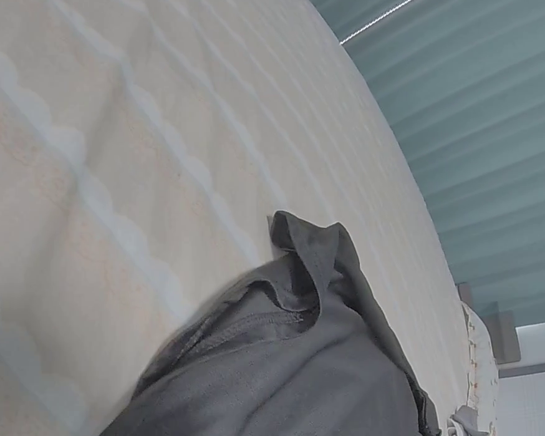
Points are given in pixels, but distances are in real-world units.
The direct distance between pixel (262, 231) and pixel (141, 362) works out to 13.7 centimetres.
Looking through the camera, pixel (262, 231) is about 24.4 centimetres away.
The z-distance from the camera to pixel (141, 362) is 12.9 centimetres.
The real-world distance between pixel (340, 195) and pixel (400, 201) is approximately 43.2 centimetres.
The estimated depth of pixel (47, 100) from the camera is 13.7 centimetres.
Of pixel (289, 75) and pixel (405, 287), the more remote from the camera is pixel (405, 287).
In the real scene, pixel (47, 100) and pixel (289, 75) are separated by 36.7 centimetres, point to point.
